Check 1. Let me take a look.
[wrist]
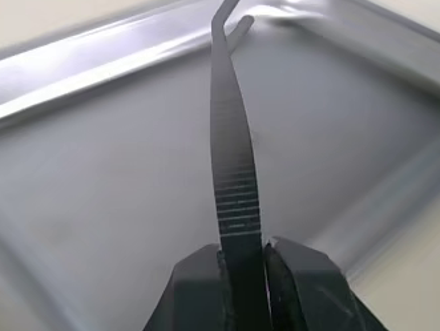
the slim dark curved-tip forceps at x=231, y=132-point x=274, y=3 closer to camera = slim dark curved-tip forceps at x=231, y=132
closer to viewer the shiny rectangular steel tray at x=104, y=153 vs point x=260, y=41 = shiny rectangular steel tray at x=104, y=153
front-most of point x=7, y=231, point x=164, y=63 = point x=7, y=231
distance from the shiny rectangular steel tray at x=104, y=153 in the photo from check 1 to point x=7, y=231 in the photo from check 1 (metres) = 0.069
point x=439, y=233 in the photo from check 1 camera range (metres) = 0.244
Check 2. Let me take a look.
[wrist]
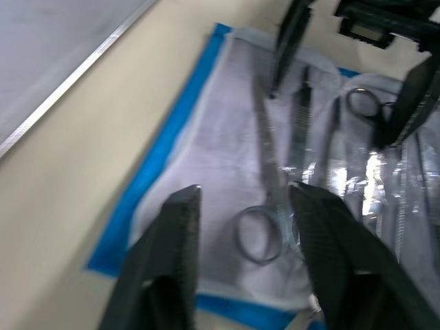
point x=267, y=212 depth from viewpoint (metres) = 0.125
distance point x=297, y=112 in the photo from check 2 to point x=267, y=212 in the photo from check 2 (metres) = 0.064
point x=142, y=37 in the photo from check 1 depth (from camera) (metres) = 0.339
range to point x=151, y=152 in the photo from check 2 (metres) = 0.134
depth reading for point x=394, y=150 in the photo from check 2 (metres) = 0.154
